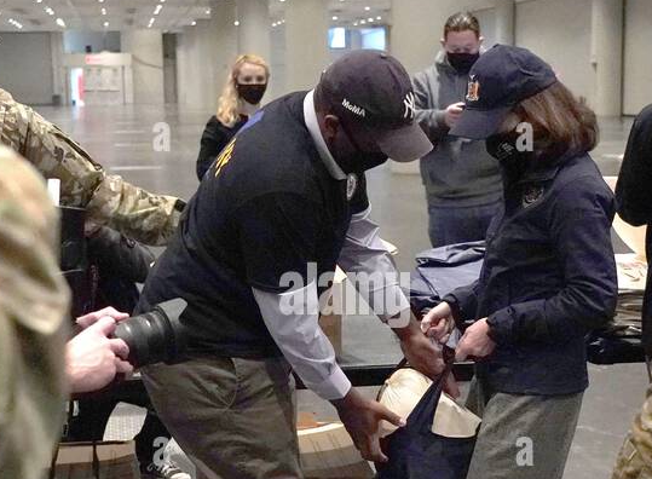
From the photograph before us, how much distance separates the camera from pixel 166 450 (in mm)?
5281

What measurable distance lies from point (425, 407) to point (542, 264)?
494 millimetres

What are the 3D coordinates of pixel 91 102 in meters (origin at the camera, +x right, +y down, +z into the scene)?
(-10.55, -6.11, 53.95)

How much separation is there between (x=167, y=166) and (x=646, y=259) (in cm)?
1410

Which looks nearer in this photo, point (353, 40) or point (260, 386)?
point (260, 386)

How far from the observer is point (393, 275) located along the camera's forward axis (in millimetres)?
3472

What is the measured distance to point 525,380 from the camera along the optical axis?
121 inches

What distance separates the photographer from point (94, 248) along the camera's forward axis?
3796 millimetres

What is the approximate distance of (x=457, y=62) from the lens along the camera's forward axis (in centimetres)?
570

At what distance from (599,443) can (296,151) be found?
2.98m

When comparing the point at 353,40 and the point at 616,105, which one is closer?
the point at 616,105

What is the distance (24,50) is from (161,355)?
56.4m

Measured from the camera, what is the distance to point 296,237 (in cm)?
286

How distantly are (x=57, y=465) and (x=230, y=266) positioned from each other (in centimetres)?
109

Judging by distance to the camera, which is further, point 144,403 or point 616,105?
point 616,105

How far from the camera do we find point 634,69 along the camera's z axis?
106 ft

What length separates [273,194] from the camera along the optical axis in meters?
2.84

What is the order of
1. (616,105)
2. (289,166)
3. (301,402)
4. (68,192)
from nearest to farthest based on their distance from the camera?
(289,166)
(68,192)
(301,402)
(616,105)

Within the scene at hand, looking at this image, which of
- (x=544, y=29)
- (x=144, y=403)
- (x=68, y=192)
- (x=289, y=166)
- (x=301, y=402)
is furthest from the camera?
(x=544, y=29)

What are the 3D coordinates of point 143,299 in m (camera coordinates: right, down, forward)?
(-0.49, 0.16, 3.19)

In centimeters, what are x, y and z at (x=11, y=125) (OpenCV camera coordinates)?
(-83, -30, 317)

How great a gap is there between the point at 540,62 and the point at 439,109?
2283 mm

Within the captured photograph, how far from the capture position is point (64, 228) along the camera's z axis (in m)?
3.45
